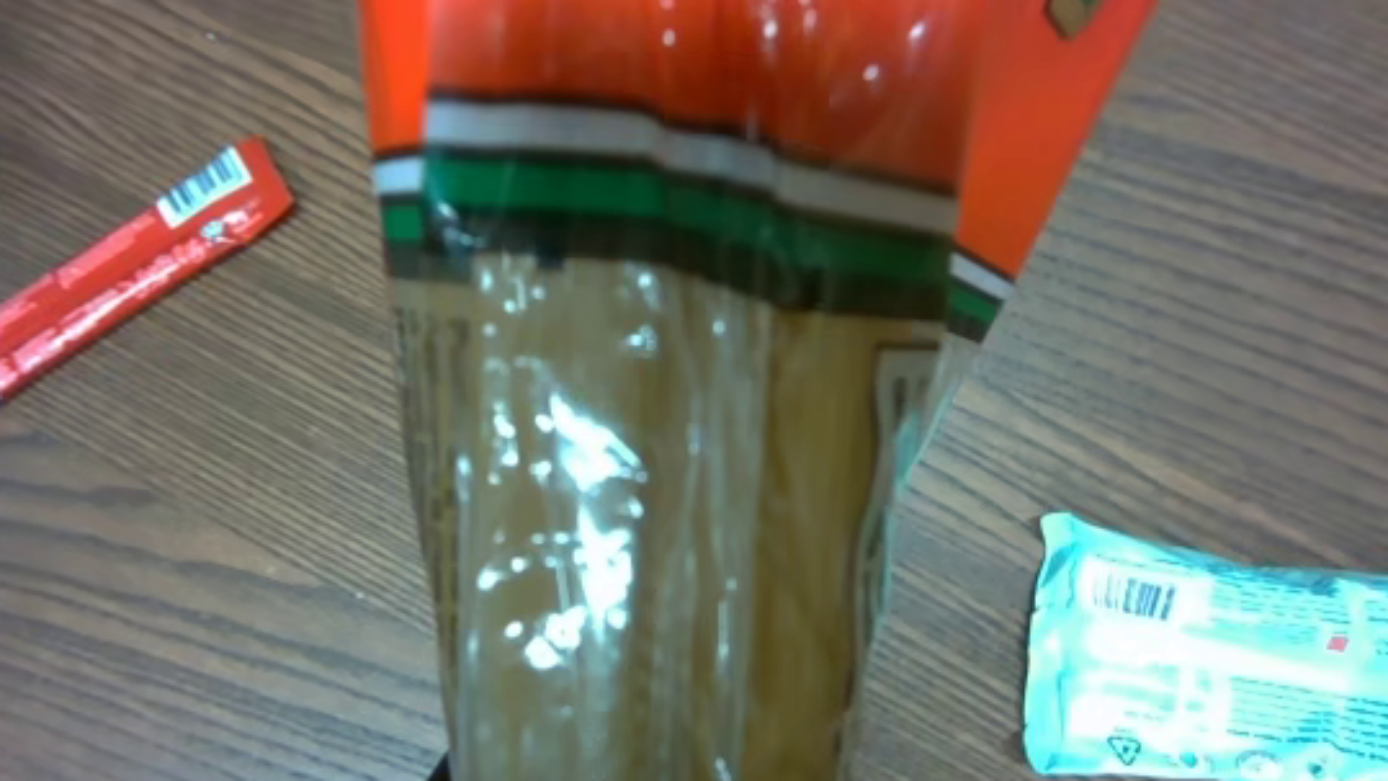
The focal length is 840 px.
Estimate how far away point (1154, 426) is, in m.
0.280
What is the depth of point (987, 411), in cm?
28.3
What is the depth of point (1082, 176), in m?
0.287
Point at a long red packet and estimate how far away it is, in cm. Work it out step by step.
Pixel: (227, 202)
Edges: (70, 260), (114, 326)
Apparent size = √((114 - 70)² + (326 - 260)²) = 79 px
True size ≈ 2.9 cm
Distance = focal length · true size / apparent size = 840 · 2.9 / 79 = 30.8 cm
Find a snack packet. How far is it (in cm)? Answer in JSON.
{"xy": [1263, 679], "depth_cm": 25.0}
